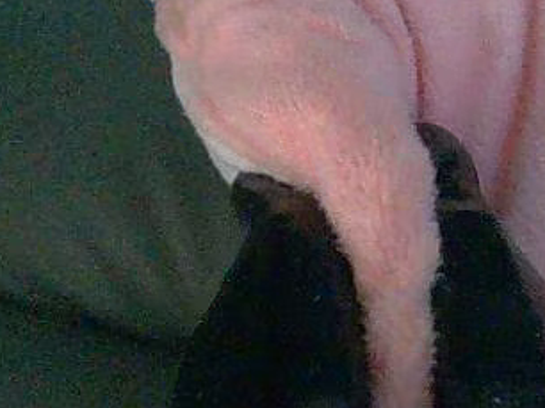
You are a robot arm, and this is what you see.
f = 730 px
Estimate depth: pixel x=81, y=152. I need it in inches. 9.2 inches
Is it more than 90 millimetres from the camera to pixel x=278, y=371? no
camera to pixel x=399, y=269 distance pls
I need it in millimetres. 66 millimetres
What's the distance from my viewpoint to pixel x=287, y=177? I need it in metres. 0.081 metres
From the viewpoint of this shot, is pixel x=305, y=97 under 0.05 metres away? no
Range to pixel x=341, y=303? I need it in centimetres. 6.6 centimetres
